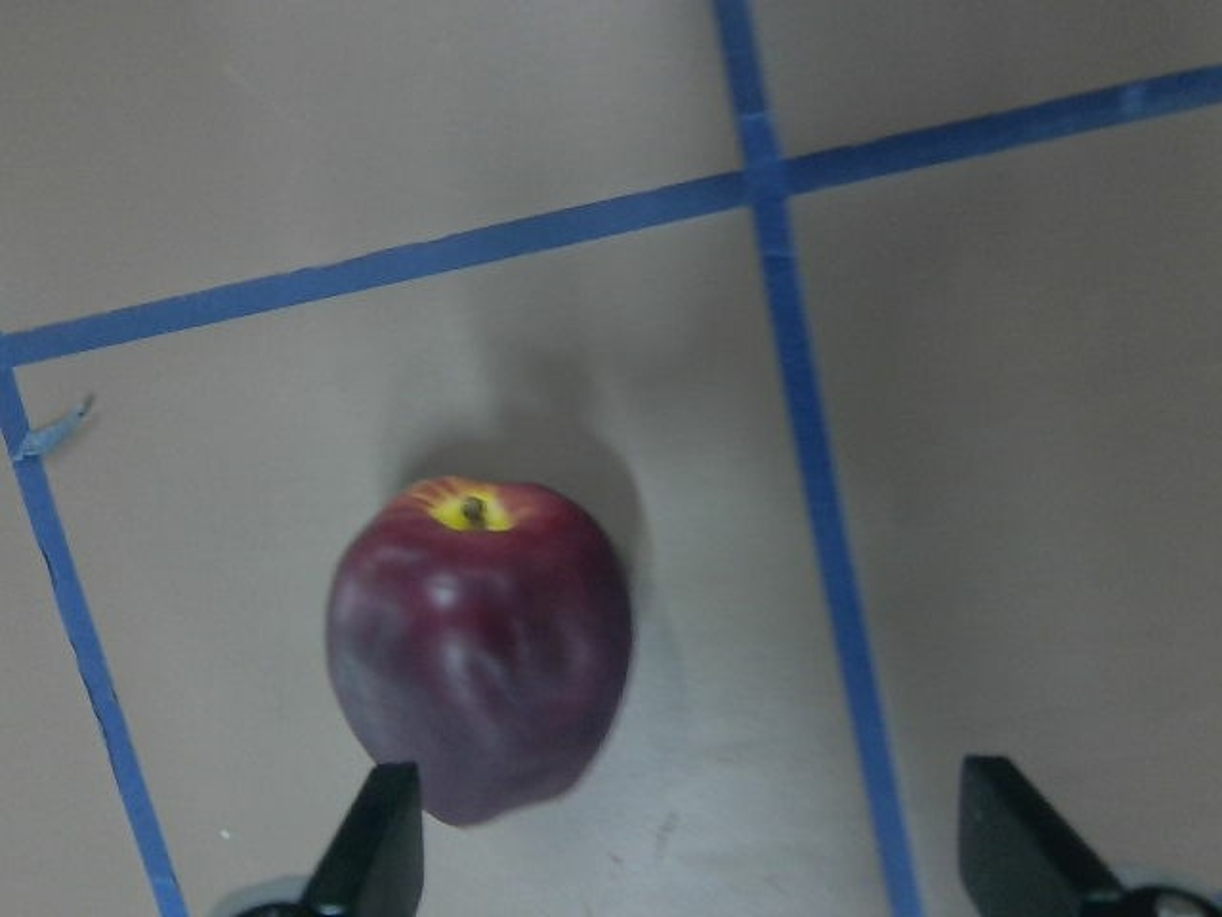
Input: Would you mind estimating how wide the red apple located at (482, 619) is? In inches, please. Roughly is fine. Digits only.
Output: 3
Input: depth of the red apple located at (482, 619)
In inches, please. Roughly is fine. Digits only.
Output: 8
